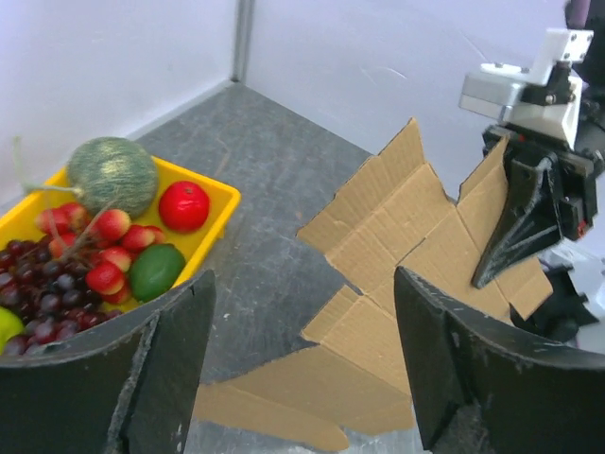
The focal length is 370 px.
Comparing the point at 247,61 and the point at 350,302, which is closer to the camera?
the point at 350,302

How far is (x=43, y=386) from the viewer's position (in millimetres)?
54

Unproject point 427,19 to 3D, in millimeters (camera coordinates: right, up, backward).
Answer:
(216, 377, -664)

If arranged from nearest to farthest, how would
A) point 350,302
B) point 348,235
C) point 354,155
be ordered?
point 348,235
point 350,302
point 354,155

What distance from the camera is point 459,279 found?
12.18 inches

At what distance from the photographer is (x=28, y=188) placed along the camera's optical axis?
0.491 metres

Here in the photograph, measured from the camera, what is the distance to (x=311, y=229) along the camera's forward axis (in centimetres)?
22.3

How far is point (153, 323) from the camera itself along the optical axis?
0.092 meters

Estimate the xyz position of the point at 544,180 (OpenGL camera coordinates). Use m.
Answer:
(0.164, 0.033, -0.256)

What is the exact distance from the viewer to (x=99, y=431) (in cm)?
7.1

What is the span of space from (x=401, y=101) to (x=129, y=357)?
0.792 meters

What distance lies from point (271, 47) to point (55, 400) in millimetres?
902

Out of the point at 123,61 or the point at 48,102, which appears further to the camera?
the point at 123,61

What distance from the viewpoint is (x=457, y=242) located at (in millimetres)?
283

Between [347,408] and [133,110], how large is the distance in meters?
0.629

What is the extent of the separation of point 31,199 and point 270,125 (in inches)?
18.53

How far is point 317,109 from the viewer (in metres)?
0.883
